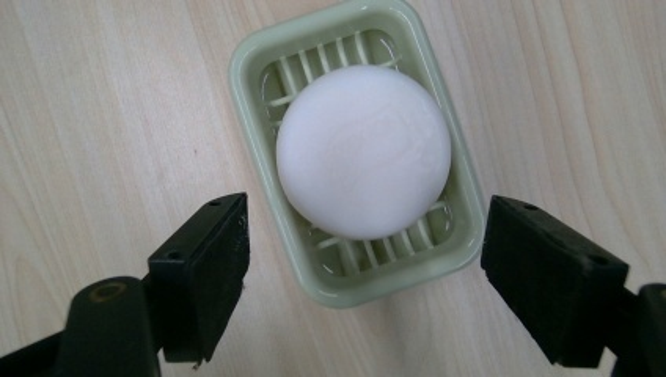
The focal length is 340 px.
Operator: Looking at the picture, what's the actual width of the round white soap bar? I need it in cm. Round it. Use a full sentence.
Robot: The round white soap bar measures 6 centimetres across.
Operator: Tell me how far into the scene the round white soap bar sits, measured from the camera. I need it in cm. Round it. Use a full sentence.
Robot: The distance from the camera to the round white soap bar is 12 centimetres.
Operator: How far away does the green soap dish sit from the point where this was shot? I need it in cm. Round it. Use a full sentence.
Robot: The distance between the camera and the green soap dish comes out to 14 centimetres.
